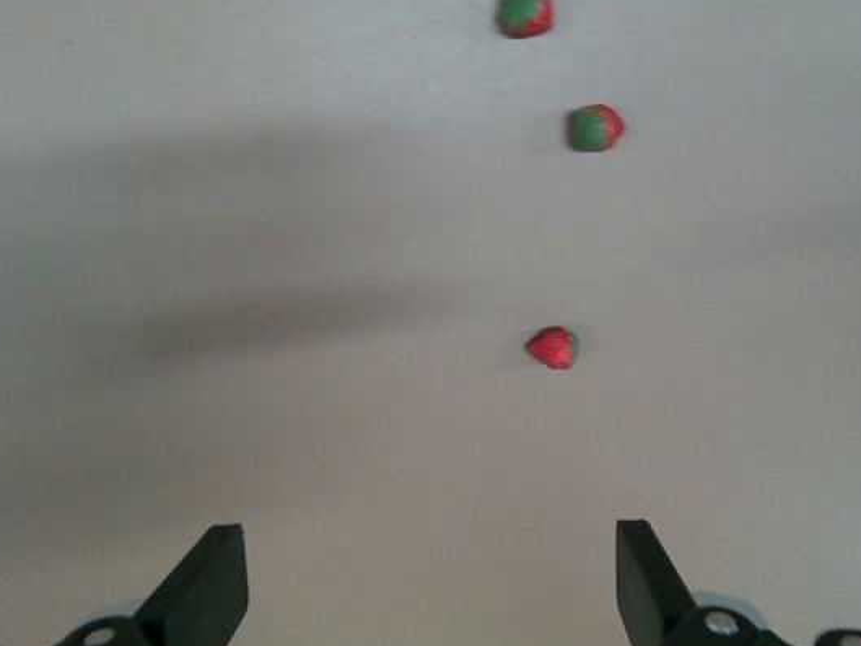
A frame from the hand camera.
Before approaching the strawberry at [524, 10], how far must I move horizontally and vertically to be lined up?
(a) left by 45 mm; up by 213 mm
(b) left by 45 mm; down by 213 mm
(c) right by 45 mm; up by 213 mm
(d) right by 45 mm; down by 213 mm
(c)
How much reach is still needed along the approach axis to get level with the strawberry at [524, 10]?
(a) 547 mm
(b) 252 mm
(b)
